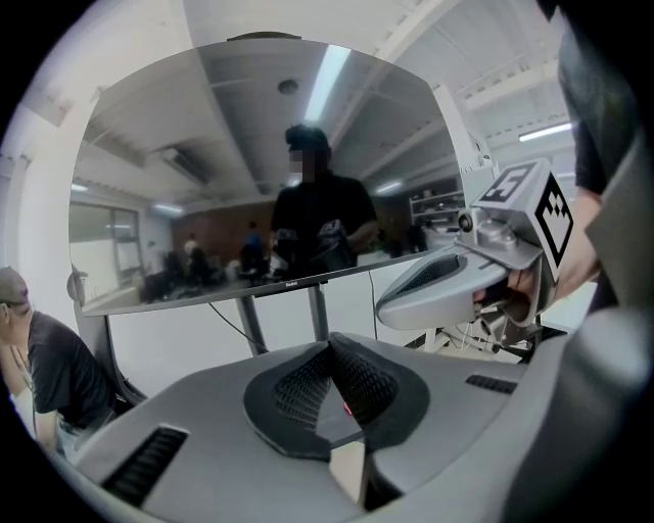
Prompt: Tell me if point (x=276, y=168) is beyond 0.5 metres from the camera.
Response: nope

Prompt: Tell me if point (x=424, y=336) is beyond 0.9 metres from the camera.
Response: yep

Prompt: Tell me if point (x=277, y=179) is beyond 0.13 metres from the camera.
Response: yep

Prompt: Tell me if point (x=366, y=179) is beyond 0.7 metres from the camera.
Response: nope

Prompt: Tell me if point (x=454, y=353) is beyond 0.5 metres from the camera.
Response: yep

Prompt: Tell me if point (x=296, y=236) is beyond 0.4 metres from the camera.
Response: nope

